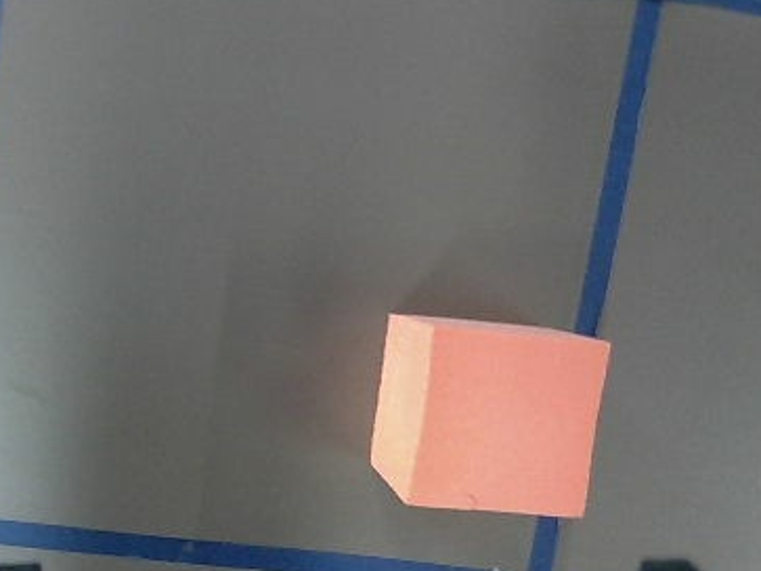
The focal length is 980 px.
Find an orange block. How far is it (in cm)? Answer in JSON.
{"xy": [489, 404], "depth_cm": 32.4}
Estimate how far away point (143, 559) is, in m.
0.38
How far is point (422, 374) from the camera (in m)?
0.33
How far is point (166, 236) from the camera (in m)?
0.37
